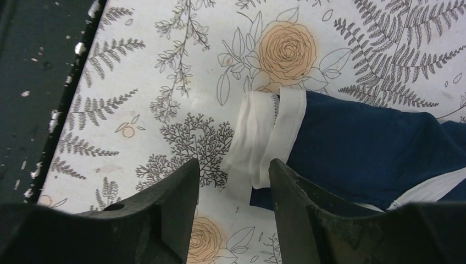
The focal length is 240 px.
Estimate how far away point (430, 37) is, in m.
0.165
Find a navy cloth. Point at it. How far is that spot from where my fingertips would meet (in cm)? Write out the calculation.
Where the fingertips would meet: pixel (233, 164), depth ≈ 14.9 cm
Navy cloth: pixel (369, 150), depth ≈ 15.1 cm
Forward = object depth − fingertip depth = 15.1 − 14.9 = 0.2 cm
Right of the fingertips ≈ 8.7 cm
Down from the fingertips ≈ -0.8 cm
Straight-line distance = √(forward² + right² + down²) = √(0.2² + 8.7² + (-0.8)²) = 8.7 cm
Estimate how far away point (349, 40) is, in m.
0.160
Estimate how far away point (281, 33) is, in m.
0.155
